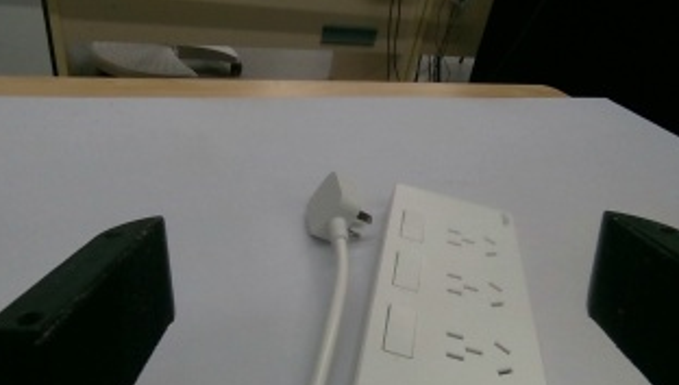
Query: Tell me the distance from the viewpoint to the surface at (x=48, y=214).
(A) 27.0 cm (B) 12.8 cm (C) 6.1 cm (D) 56.8 cm
Result: (A) 27.0 cm
Query: For the surface at (x=90, y=101) and the strip located at (x=453, y=314), which is farther from the camera?
(A) the surface at (x=90, y=101) (B) the strip located at (x=453, y=314)
Result: (A) the surface at (x=90, y=101)
Query: Please estimate how far the strip located at (x=453, y=314) lies from the surface at (x=142, y=277).
(A) 10.8 cm (B) 18.4 cm
Result: (B) 18.4 cm
